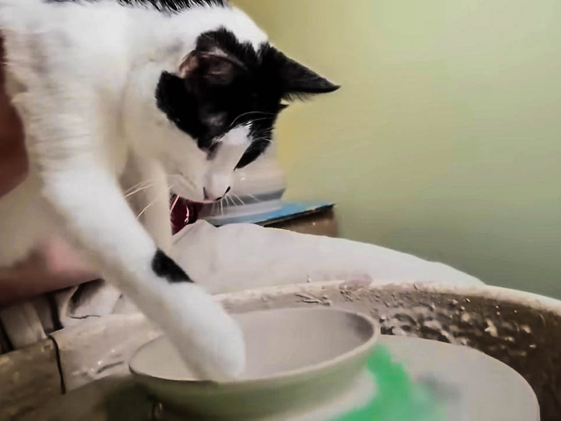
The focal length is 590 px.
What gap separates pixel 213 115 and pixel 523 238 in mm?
818

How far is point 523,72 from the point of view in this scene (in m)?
1.12

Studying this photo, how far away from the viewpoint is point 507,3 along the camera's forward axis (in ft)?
3.66

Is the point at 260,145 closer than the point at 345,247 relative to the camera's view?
Yes

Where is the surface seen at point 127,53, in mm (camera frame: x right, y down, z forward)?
(-146, -150, 574)

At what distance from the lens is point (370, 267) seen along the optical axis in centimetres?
93

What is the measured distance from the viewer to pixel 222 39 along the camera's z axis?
1.95 feet

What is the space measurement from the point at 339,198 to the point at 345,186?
36 mm

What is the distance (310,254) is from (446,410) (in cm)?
53

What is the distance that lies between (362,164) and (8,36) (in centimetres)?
100

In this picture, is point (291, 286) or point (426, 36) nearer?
point (291, 286)

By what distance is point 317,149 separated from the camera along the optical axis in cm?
156

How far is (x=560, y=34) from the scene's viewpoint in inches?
42.1

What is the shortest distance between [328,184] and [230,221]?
0.30 meters

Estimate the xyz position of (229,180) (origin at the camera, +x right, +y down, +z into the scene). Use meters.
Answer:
(-0.06, -0.03, 0.66)

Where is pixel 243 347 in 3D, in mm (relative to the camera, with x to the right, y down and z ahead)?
(-30, 110, 479)

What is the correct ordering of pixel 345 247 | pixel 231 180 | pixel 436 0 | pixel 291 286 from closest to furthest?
pixel 231 180 → pixel 291 286 → pixel 345 247 → pixel 436 0

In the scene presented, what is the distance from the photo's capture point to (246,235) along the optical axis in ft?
3.68

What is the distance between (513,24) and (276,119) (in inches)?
26.4

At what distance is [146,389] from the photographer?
0.50 meters

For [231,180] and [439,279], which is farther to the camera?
[439,279]

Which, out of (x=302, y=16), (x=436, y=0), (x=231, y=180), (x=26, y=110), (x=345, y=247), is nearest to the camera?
(x=26, y=110)

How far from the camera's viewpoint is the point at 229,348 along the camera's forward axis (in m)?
0.46
